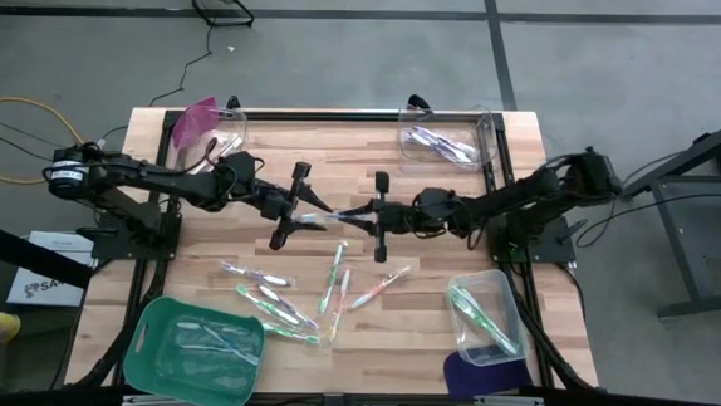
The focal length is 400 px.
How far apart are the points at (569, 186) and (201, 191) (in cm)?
69.5
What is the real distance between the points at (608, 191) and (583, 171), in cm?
5.0
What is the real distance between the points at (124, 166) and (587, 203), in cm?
80.1
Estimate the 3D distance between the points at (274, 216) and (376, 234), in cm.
22.0
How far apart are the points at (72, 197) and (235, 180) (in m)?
0.278
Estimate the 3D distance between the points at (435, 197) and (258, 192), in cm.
34.1
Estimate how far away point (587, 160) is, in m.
0.694
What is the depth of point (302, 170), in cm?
76.9
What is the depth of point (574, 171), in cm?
72.1
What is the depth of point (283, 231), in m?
0.793
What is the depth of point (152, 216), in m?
0.903
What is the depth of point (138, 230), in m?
0.891
